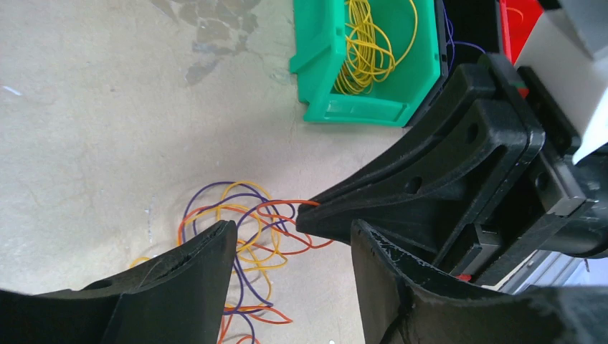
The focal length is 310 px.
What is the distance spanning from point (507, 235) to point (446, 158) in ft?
0.14

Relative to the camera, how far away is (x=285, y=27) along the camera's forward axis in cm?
29.7

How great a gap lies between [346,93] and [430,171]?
19.3 centimetres

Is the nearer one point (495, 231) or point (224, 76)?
point (495, 231)

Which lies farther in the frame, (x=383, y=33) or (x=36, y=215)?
(x=383, y=33)

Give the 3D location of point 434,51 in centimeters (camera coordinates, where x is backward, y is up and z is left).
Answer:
(-28.5, 11.5, -11.7)

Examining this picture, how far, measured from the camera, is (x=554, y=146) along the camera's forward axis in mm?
104

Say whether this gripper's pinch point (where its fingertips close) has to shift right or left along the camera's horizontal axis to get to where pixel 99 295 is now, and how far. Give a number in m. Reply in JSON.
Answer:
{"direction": "left", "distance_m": 0.031}

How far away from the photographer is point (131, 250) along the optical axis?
21.9 centimetres

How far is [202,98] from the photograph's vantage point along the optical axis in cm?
25.2

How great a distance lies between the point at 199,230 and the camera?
0.798 ft

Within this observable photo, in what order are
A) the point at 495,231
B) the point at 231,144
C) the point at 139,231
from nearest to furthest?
the point at 495,231
the point at 139,231
the point at 231,144

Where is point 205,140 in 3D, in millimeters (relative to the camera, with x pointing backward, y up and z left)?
(-251, 28, 84)

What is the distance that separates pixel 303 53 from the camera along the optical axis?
0.27 meters

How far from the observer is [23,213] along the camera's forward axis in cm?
19.0

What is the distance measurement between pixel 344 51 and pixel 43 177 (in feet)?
0.73

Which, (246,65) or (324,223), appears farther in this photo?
(246,65)

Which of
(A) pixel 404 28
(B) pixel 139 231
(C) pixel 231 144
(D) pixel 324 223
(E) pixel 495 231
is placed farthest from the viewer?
(A) pixel 404 28

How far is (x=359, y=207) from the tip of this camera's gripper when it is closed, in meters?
0.04

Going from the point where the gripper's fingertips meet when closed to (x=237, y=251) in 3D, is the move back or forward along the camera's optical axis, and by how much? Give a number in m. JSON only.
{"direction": "forward", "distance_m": 0.106}

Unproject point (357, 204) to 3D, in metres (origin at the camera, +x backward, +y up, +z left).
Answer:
(-0.157, -0.015, -0.025)

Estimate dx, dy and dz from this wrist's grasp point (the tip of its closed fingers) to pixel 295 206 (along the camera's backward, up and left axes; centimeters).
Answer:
(-13.9, -0.4, 0.5)

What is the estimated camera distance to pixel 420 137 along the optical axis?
14.2 centimetres

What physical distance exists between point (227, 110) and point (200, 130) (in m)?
0.03

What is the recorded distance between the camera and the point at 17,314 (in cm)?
4.0

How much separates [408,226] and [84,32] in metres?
0.25

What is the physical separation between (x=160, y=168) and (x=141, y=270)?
165mm
